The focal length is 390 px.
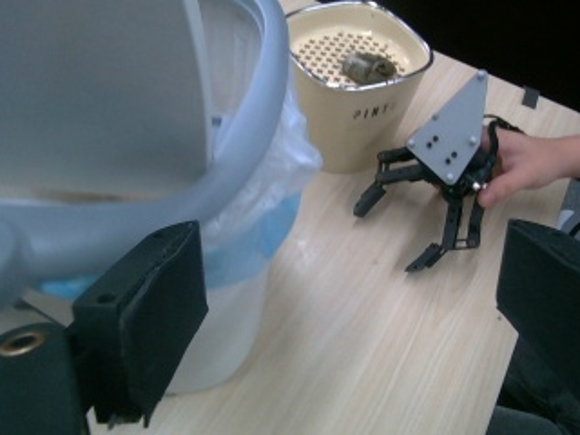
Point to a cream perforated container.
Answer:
(356,82)

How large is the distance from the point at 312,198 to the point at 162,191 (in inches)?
12.17

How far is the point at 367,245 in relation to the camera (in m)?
0.407

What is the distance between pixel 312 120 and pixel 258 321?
20.7 centimetres

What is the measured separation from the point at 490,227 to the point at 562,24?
3.838 feet

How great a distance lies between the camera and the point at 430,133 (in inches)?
12.55

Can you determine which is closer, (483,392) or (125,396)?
(125,396)

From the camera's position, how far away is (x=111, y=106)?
0.340 ft

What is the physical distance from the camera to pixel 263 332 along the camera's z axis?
1.159ft

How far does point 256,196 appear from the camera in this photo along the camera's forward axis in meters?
0.150

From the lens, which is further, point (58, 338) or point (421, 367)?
point (421, 367)

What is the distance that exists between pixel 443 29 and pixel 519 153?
1.296 m

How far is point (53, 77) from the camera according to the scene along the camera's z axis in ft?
0.308

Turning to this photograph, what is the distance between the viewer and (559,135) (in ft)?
1.702

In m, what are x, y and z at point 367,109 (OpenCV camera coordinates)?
(0.075, -0.104, 0.377)

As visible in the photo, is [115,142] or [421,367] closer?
[115,142]

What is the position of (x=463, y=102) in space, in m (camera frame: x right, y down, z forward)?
(0.140, -0.093, 0.308)

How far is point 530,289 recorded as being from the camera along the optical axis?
8.2 cm
